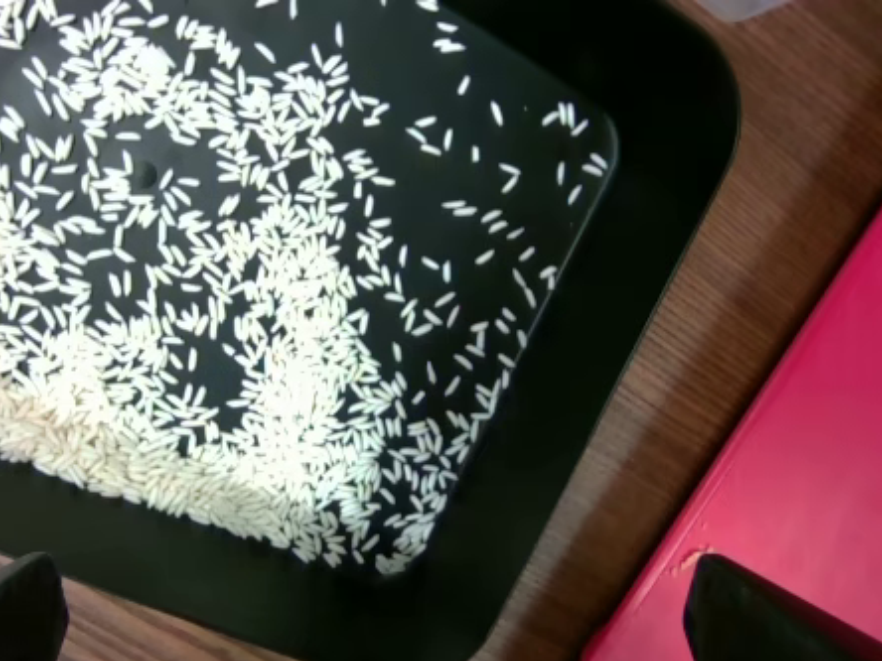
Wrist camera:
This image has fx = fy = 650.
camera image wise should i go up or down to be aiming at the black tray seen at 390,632 Down
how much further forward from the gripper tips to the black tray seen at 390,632 Approx. 2.5 inches
